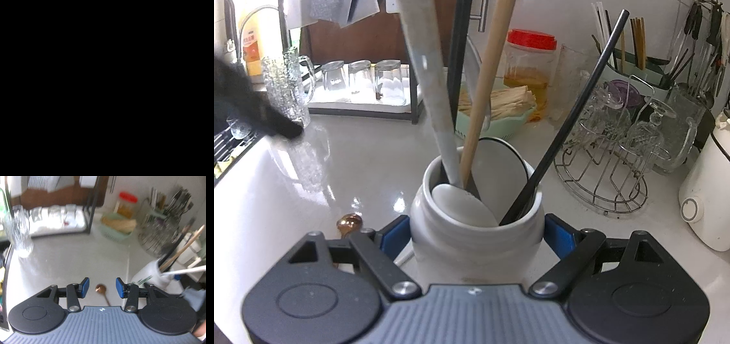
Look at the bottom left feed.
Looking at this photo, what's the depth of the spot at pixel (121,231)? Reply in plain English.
In this image, the depth of the spot at pixel (121,231) is roughly 37 cm.
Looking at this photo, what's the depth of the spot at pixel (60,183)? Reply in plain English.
In this image, the depth of the spot at pixel (60,183) is roughly 21 cm.
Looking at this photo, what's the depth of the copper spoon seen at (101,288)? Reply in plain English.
In this image, the depth of the copper spoon seen at (101,288) is roughly 27 cm.
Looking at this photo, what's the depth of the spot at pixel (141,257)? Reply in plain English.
In this image, the depth of the spot at pixel (141,257) is roughly 39 cm.
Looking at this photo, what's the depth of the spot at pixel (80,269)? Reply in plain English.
In this image, the depth of the spot at pixel (80,269) is roughly 30 cm.
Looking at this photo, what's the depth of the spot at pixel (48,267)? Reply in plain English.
In this image, the depth of the spot at pixel (48,267) is roughly 27 cm.
